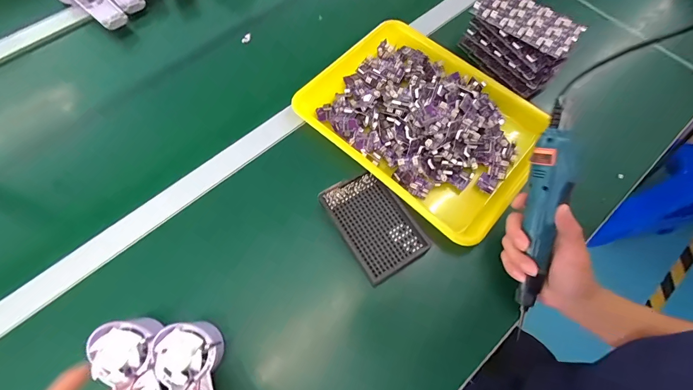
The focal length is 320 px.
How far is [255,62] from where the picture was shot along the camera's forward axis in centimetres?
74.4

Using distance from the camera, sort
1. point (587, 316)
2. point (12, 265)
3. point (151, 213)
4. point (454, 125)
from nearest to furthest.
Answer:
1. point (587, 316)
2. point (454, 125)
3. point (151, 213)
4. point (12, 265)

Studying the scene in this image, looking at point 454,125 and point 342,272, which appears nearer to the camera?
point 454,125

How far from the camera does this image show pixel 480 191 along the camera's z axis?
455 millimetres

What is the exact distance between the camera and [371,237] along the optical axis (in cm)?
42.3

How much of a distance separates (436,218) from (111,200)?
0.90 metres

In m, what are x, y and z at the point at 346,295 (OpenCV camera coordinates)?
(0.000, 0.162, 0.517)

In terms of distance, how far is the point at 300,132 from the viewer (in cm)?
48.1

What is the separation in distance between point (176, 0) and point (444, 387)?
84.7 cm

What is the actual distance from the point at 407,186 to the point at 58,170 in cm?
87.5

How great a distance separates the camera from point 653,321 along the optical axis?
1.112ft

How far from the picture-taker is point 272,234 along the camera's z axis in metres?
0.53

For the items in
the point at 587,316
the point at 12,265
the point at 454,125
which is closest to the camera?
the point at 587,316

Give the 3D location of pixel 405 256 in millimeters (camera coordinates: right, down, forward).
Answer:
(75, 79, 409)

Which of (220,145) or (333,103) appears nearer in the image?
(333,103)

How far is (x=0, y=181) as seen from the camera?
72.9 centimetres

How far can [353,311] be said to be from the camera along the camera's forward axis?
51.2 centimetres

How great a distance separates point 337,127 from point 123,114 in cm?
66.5

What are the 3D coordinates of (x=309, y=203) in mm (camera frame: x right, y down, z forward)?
(-59, 14, 519)

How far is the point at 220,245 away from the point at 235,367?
7.10 inches

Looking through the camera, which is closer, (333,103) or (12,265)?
(333,103)

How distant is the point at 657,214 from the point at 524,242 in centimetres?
100.8

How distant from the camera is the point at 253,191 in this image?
51.5 cm
